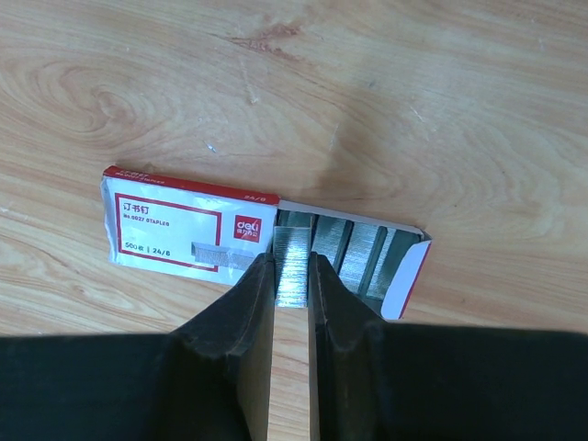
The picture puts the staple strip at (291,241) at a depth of 15 centimeters.
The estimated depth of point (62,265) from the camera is 18 centimeters.
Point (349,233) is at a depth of 15 centimeters.
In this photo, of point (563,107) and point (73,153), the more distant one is point (73,153).
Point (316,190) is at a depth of 15 centimeters.
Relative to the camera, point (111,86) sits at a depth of 14 centimeters.
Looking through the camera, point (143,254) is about 16 centimeters away.
